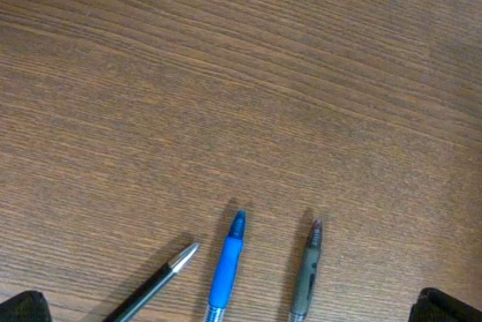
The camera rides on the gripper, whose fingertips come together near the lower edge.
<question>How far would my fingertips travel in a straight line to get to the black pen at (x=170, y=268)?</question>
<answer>5.0 inches</answer>
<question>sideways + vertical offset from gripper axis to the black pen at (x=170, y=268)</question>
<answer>left: 1.5 inches, down: 2.7 inches</answer>
